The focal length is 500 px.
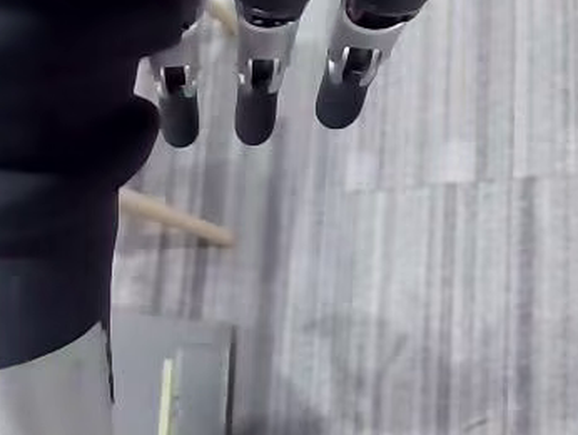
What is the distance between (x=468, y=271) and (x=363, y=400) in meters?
0.183

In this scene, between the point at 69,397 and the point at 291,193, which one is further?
the point at 291,193

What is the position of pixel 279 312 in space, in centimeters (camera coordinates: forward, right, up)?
(66.7, -1.1, -12.4)

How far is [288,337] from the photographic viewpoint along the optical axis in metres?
0.652

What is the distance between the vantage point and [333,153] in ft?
2.245

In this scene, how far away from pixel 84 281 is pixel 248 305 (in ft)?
2.098

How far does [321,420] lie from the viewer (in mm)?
610

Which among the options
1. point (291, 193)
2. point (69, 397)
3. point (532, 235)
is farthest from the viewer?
point (291, 193)

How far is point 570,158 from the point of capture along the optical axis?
22.42 inches

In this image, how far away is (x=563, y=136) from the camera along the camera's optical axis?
577 millimetres

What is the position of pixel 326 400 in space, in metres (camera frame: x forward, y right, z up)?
(0.613, 0.044, -0.218)

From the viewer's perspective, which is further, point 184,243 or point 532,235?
point 184,243

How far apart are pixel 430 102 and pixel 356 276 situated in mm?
220

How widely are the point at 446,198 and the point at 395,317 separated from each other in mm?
144

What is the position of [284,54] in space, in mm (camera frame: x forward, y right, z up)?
(150, -2, 47)

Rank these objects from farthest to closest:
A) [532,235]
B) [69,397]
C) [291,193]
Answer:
1. [291,193]
2. [532,235]
3. [69,397]

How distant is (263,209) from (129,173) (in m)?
0.651

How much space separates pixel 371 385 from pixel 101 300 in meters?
0.571

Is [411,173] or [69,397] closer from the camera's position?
[69,397]

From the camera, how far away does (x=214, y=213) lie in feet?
2.469

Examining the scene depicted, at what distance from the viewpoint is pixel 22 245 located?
0.054m

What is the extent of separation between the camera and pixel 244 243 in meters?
0.716

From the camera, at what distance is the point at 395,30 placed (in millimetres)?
139
